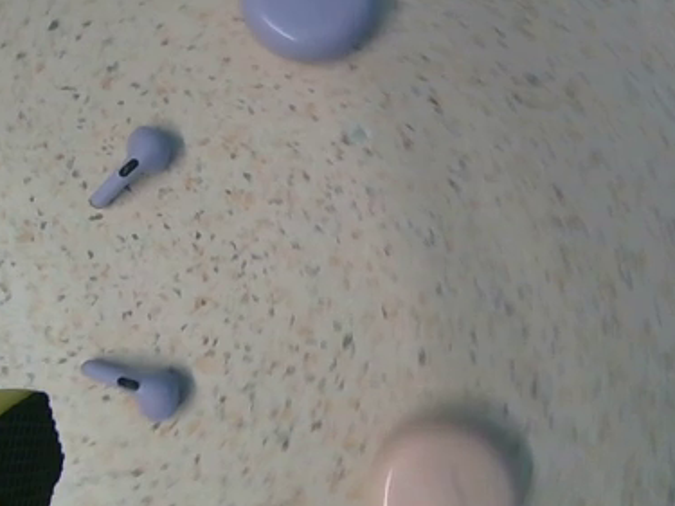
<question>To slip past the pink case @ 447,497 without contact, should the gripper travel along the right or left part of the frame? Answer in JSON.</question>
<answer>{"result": "left"}</answer>
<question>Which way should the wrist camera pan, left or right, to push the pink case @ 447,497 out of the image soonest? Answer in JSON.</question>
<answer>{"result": "left"}</answer>
